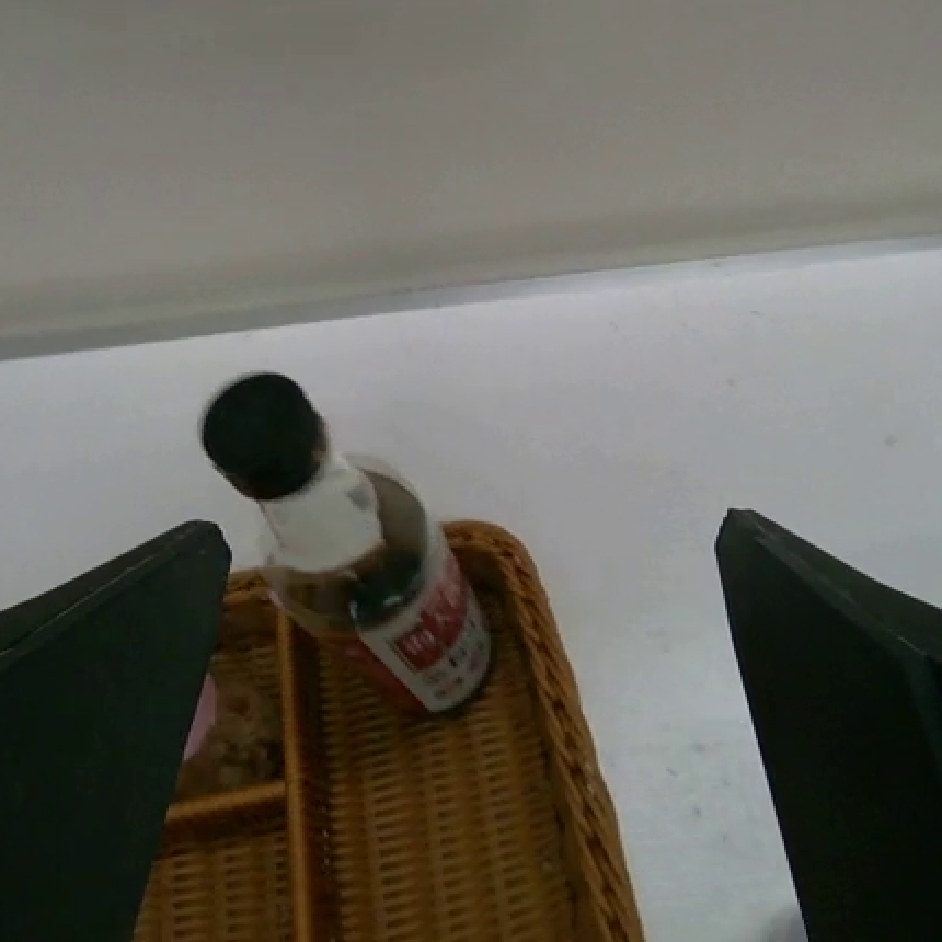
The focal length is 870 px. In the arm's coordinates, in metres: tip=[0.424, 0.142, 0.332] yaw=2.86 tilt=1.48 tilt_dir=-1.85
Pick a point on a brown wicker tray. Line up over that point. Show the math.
Brown wicker tray: at (463, 826)
Spot straight below the gripper: (569, 819)
Offset right in the picture ≈ -0.053 m
Offset up in the picture ≈ 0.008 m
Picture right, in the arm's axes = (cos(yaw), sin(yaw)) = (cos(2.86), sin(2.86)) = (-0.961, 0.278)
Picture up, in the arm's axes = (-sin(yaw), cos(yaw)) = (-0.278, -0.961)
Move = offset right × picture right + offset up × picture up = -0.053 × (-0.961, 0.278) + 0.008 × (-0.278, -0.961) = (0.049, -0.022) m
Goal = tip + move = (0.424, 0.142) + (0.049, -0.022) = (0.473, 0.120) m
Length of the move = √(0.049² + (-0.022)²) = 0.054 m
Lined up before moving (within 0.02 m)? 0.054 ≥ 0.02, so no
